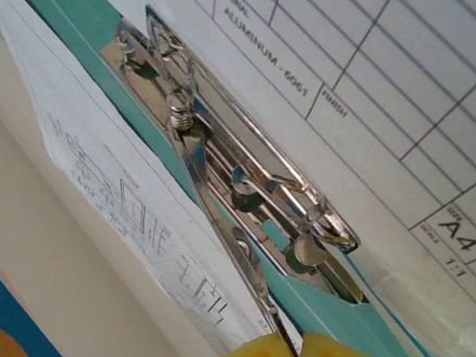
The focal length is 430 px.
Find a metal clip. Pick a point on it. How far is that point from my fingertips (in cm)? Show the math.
Where the fingertips would meet: at (299, 355), depth: about 9.4 cm
Metal clip: at (234, 165), depth: about 11.4 cm
Ahead = object depth - fingertip depth = 11.4 - 9.4 = 2.0 cm
Right of the fingertips: about -1.7 cm
Down from the fingertips: about -4.4 cm
Straight-line distance = sqrt(ahead^2 + right^2 + down^2) = sqrt(2.0^2 + (-1.7)^2 + (-4.4)^2) = 5.1 cm
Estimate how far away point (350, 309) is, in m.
0.115
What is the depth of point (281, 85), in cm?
7.9
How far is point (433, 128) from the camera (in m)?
0.059
